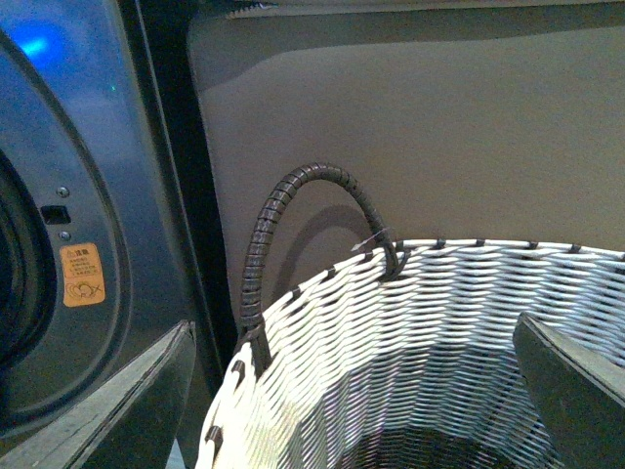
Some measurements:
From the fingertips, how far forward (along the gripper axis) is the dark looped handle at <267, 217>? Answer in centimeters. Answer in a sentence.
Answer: The along-axis distance from the fingertips to the dark looped handle at <267, 217> works out to 11.6cm.
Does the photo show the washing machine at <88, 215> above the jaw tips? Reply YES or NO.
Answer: YES.
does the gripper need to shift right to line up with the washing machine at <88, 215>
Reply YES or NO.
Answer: NO.
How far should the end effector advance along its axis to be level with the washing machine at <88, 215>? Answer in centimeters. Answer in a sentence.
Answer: The gripper's remaining advance to be level with the washing machine at <88, 215> is 18.5cm.
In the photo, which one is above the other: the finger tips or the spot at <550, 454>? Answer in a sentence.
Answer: The finger tips appear above the spot at <550, 454> in the photo.
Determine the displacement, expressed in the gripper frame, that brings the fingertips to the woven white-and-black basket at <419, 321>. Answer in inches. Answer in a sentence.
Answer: It's 3.4in to the right, 6.6in down and 7.4in forward in the gripper's frame.
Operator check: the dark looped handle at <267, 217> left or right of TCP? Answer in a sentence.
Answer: For alignment with the dark looped handle at <267, 217>, the direction of travel is left.
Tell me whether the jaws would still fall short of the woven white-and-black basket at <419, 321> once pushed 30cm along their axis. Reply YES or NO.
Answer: NO.
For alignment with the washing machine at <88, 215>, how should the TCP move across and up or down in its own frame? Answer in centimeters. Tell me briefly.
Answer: You'd move 17.8cm to the left and 6.1cm down.
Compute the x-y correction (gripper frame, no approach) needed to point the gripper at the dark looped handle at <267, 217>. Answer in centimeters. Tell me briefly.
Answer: The gripper should go 3.4cm to the left and 2.7cm down.
